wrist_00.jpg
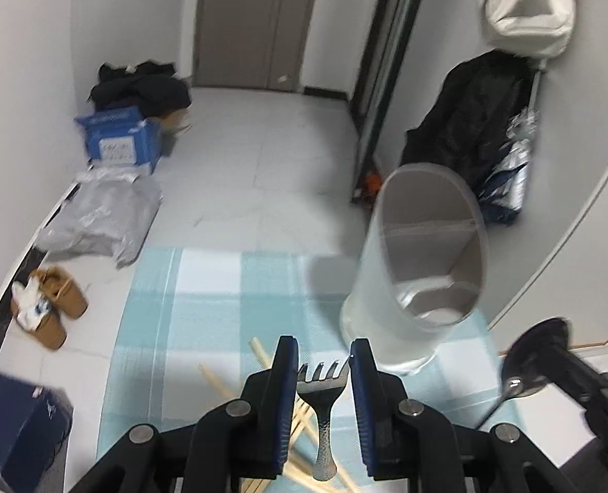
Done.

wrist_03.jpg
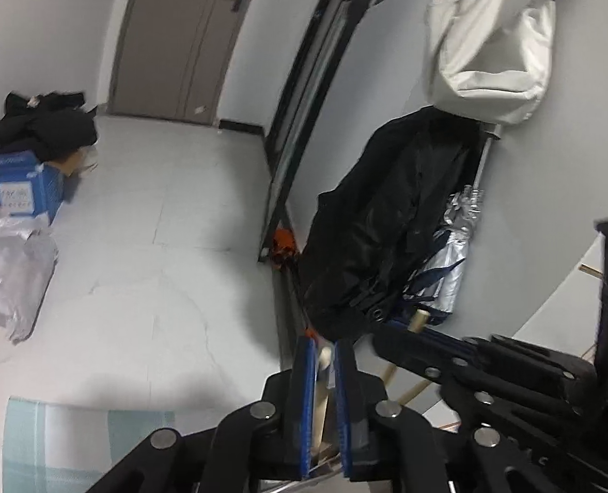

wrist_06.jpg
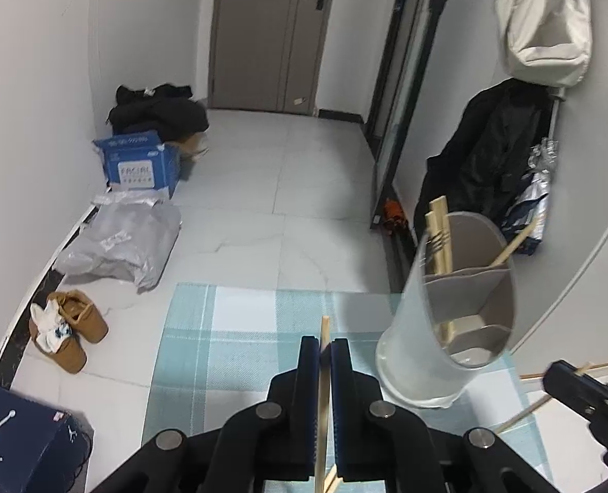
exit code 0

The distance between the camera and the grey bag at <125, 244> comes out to 84.8 centimetres.
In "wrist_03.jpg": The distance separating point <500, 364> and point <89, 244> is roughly 119.8 centimetres.
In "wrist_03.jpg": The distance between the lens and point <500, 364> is 14.0 centimetres.
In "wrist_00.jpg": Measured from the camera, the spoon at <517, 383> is 13.6 centimetres away.
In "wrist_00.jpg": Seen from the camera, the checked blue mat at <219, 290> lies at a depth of 34.9 centimetres.
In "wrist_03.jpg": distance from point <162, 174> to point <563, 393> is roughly 165.7 centimetres
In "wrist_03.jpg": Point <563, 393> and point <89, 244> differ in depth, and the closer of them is point <563, 393>.
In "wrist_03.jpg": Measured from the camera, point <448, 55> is 31.6 centimetres away.
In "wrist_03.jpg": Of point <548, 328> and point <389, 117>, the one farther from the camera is point <389, 117>.
